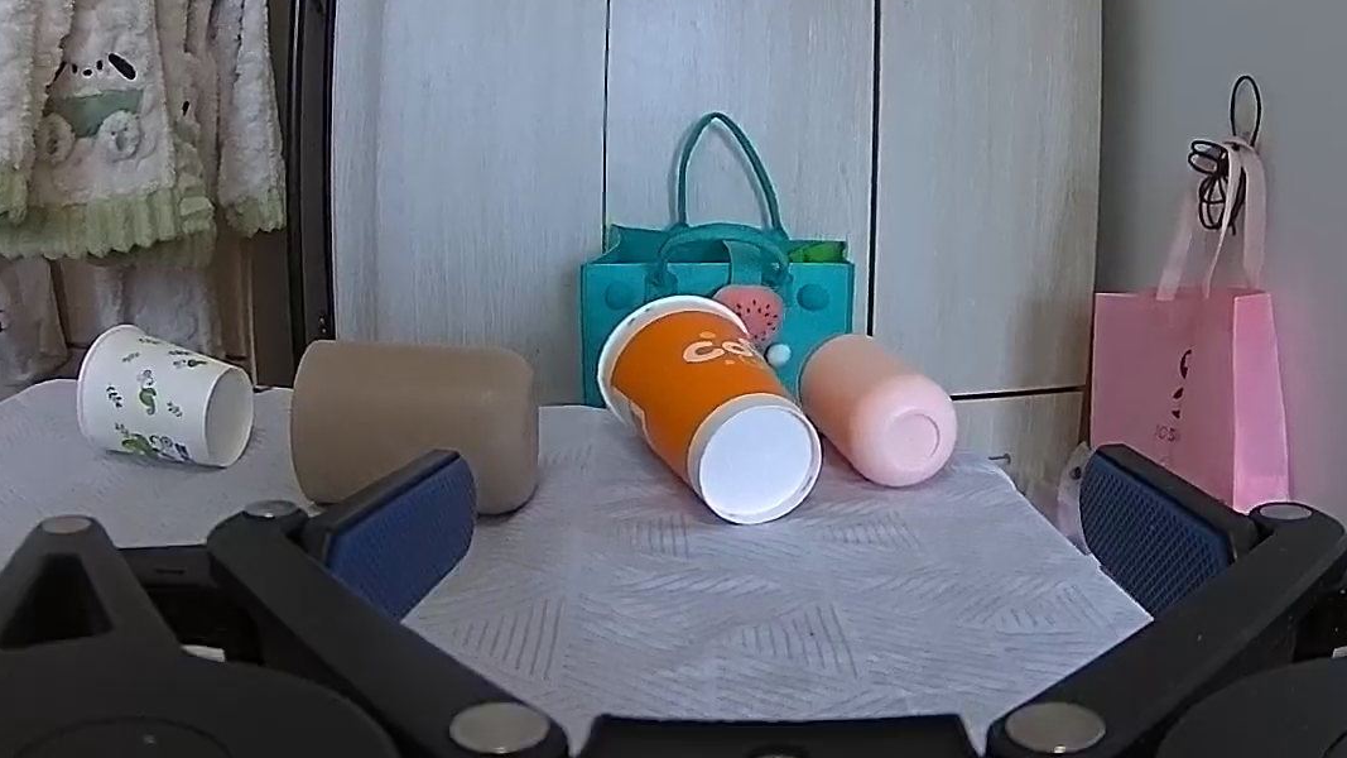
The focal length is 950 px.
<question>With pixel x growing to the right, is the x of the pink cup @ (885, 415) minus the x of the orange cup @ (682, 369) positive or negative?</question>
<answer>Positive</answer>
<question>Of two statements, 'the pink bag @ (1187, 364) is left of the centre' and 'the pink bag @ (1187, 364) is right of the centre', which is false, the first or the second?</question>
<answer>The first</answer>
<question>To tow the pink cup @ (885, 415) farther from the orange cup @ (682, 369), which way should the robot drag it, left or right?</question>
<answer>Right</answer>
